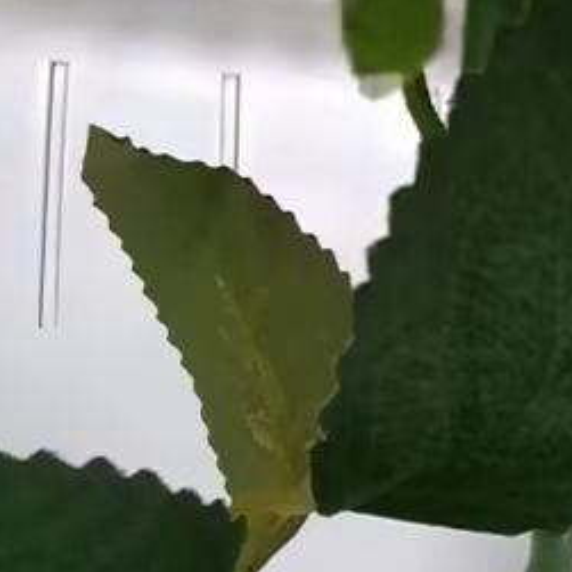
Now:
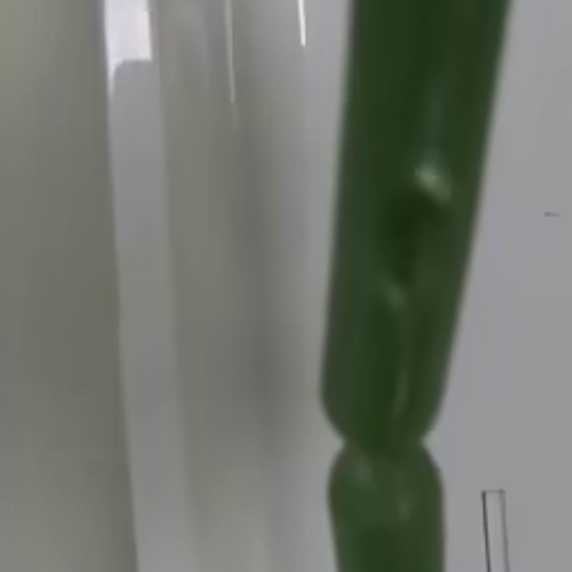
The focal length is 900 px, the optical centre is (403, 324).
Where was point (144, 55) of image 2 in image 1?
out of view
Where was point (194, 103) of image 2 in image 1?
out of view
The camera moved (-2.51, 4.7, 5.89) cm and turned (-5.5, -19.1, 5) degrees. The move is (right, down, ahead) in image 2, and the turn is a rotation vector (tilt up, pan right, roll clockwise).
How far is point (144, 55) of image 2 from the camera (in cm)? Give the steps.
In image 1: out of view, so can't triangulate
Depth by eye ≈ 17.4 cm
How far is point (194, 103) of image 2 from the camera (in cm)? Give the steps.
In image 1: out of view, so can't triangulate
Depth by eye ≈ 19.3 cm
